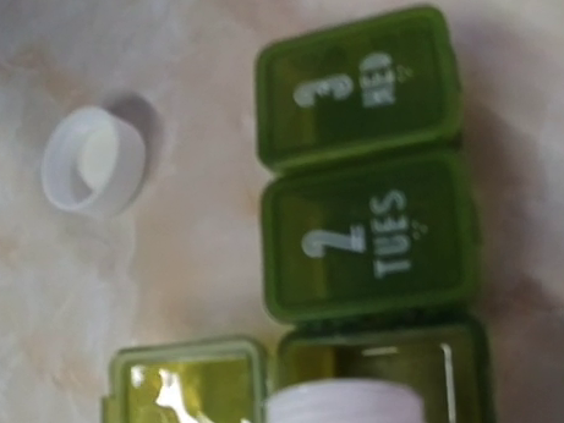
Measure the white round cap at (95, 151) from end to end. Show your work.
True size ≈ 2.8 cm
Opposite edges: (83, 213), (104, 110)
Size in pixels = sqrt((104 - 83)^2 + (213 - 110)^2) = 105 px
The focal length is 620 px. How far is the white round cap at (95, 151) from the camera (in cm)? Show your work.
Distance = focal length * true size / size in pixels = 620 * 2.8 / 105 = 16.5 cm
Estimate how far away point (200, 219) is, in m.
0.155
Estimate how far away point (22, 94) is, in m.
0.193
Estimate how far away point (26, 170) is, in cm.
18.5
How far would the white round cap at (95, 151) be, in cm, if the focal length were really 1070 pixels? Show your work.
Distance = focal length * true size / size in pixels = 1070 * 2.8 / 105 = 28.5 cm
